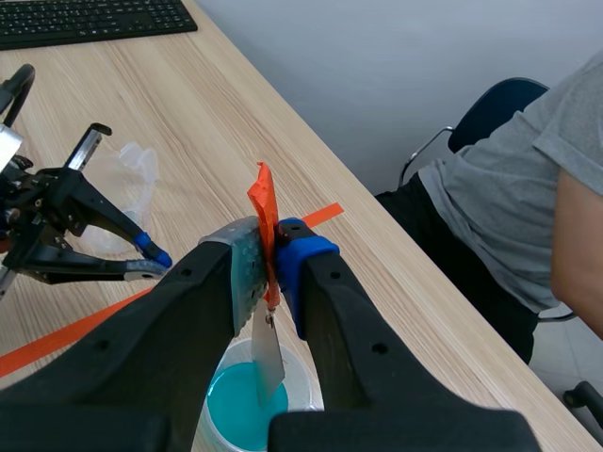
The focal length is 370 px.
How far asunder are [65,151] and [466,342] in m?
0.600

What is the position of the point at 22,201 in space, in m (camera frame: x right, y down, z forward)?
(-0.174, -0.013, 0.222)

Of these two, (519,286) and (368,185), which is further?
(368,185)

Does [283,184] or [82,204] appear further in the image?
[283,184]

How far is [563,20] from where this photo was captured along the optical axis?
73.0 cm

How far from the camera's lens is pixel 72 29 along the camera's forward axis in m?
0.636

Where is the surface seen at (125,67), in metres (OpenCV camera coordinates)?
(-0.313, -0.271, 0.630)

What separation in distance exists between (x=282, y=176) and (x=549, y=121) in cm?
46.7

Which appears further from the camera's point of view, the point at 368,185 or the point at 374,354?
the point at 368,185

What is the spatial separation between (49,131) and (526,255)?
31.92 inches

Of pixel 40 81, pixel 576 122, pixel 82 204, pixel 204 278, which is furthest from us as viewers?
pixel 40 81

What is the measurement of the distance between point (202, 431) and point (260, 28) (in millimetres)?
829

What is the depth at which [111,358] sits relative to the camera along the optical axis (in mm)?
61

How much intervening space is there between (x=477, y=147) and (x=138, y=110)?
2.142 ft

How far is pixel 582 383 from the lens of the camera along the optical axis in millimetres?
1177

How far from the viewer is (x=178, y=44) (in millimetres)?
699

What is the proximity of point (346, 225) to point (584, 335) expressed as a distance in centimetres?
138.9

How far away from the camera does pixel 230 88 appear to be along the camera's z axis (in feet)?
2.163

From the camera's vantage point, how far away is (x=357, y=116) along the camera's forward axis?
101.9 cm

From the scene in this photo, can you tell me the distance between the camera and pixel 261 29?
857mm

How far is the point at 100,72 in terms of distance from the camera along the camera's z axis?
608mm

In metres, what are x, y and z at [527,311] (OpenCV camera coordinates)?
(0.446, 0.177, 0.740)

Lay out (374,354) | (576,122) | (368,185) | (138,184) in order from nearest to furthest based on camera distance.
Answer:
(374,354)
(138,184)
(576,122)
(368,185)
